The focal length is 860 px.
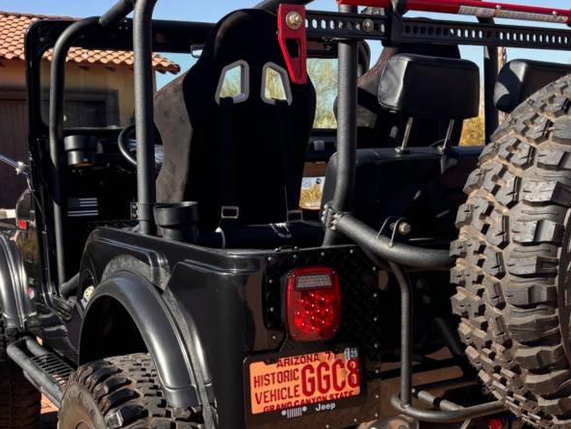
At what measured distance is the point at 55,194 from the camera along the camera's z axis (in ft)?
13.6

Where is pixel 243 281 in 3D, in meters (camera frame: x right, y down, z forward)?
(-0.11, 0.18, 2.32)

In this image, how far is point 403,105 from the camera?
2.52m

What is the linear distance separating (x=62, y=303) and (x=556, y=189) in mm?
2677

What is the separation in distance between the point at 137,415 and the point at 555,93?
152 centimetres

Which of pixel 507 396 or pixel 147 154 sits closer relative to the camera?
pixel 507 396

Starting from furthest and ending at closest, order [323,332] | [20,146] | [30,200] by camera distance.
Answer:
[20,146]
[30,200]
[323,332]

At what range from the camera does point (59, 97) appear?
417cm

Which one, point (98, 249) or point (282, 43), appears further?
point (98, 249)

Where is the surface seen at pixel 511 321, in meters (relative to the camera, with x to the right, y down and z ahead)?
(0.54, 0.25, 2.02)

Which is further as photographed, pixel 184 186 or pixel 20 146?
pixel 20 146

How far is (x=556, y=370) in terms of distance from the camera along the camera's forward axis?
2.03 m

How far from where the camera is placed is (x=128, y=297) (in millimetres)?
2781

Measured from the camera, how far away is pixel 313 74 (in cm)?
455

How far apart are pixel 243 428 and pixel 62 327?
74.3 inches

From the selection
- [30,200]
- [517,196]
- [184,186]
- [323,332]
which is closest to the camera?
[517,196]

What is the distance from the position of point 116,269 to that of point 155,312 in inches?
16.0

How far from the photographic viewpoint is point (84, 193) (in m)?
4.33

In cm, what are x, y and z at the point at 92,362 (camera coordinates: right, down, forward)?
(-65, 50, 294)

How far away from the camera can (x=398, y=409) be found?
2407 millimetres

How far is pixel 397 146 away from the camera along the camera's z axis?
10.9 feet

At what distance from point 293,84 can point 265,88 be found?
0.14 m

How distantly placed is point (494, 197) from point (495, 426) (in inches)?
41.4
